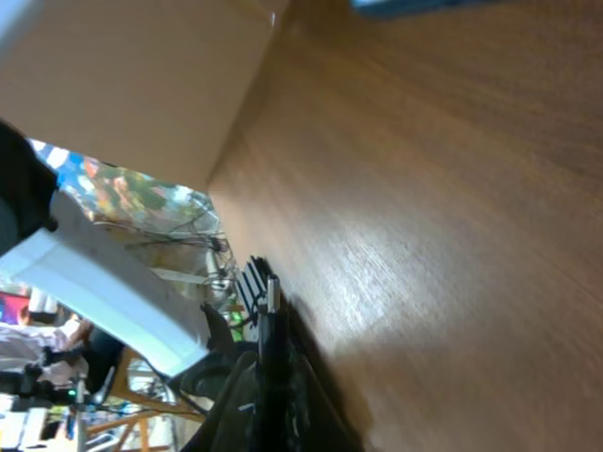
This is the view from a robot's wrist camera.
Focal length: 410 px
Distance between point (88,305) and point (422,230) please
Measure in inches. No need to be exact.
12 in
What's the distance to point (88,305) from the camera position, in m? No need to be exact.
0.32 m
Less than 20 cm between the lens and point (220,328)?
no
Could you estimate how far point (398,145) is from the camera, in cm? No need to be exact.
46 cm
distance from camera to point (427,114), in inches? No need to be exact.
17 in
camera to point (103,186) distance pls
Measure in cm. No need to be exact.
246 cm
